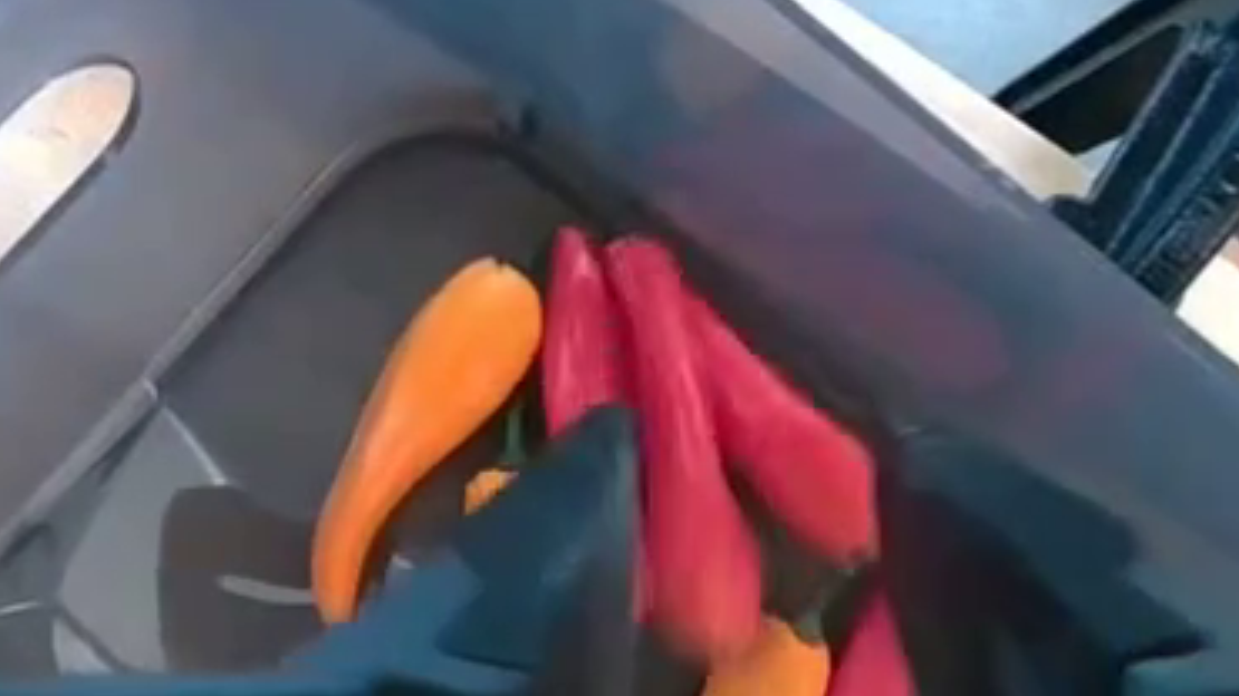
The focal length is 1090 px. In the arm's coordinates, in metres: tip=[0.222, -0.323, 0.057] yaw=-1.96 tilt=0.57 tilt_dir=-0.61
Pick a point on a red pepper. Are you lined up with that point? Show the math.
Red pepper: pixel (701, 543)
Where the gripper would land: (707, 458)
Gap right in the image: about -0.001 m
Gap up in the image: about -0.011 m
Image right, in the arm's axes = (cos(yaw), sin(yaw)) = (cos(-1.96), sin(-1.96)) = (-0.379, -0.925)
Image up, in the arm's axes = (-sin(yaw), cos(yaw)) = (0.925, -0.379)
Move = gap right * image right + gap up * image up = -0.001 * (-0.379, -0.925) + (-0.011) * (0.925, -0.379) = (-0.010, 0.005) m
New position = tip + move = (0.222, -0.323) + (-0.010, 0.005) = (0.212, -0.318) m
Length of the move = sqrt((-0.010)^2 + 0.005^2) = 0.011 m
Lined up (within 0.02 m)? 0.011 < 0.02, so yes
